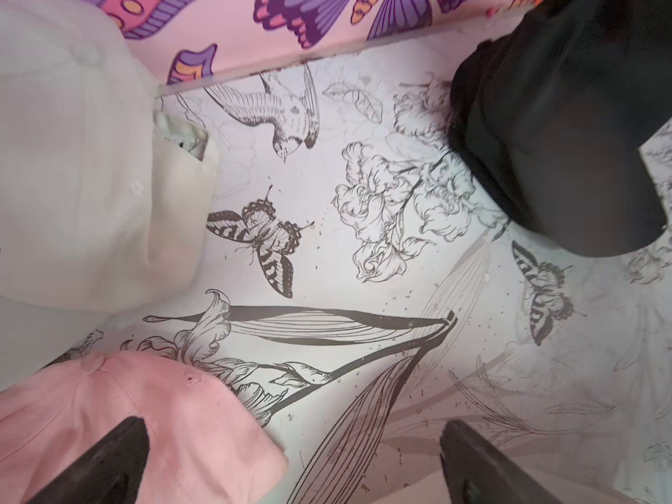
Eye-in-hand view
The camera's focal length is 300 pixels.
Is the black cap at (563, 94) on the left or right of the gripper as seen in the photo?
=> right
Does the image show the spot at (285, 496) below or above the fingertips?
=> below
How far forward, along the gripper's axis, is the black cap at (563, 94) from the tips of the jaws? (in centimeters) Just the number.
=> 19.5
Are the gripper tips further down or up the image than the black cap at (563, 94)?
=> down
